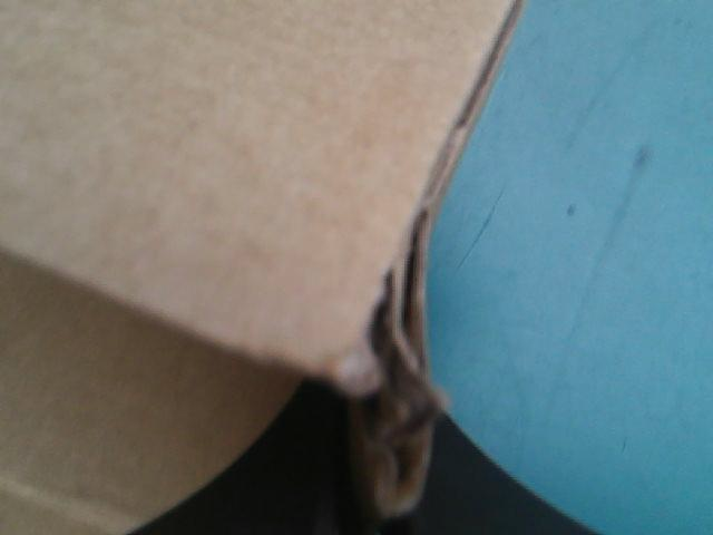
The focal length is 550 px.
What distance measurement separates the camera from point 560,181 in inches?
9.52

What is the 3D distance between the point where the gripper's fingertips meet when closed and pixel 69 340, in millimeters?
93

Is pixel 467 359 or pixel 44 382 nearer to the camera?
pixel 44 382

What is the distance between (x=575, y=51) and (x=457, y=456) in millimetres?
212

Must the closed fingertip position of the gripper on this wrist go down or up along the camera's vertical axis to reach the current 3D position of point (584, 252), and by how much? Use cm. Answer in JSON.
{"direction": "up", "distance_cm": 2.7}

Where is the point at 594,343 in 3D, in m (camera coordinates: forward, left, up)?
(0.244, -0.105, -0.045)

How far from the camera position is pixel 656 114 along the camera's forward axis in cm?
23.9

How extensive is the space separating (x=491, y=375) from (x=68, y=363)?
0.556 feet

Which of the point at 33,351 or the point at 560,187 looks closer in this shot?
the point at 33,351

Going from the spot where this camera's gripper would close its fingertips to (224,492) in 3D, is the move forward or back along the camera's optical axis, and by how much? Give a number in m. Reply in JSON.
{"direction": "back", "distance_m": 0.054}

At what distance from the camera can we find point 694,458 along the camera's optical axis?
0.800 ft

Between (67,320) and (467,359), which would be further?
(467,359)

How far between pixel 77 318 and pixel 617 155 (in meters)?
0.218

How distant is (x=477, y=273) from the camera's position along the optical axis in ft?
0.805

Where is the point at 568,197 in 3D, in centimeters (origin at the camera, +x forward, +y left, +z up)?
(24.2, -9.3, 1.9)

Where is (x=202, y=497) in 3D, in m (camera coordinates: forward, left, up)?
(0.065, 0.018, -0.030)

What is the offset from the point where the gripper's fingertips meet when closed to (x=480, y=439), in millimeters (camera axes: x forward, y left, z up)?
(126, -55, -57)

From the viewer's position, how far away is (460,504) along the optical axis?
6.6 cm

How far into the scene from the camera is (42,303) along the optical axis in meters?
0.162

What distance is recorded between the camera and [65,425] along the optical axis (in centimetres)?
16.3

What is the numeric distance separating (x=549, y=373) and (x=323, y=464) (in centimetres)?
19.4

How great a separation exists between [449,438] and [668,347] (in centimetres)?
20.1

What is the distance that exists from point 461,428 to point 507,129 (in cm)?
13.4

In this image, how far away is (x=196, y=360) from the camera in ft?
0.532

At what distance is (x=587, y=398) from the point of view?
245 mm
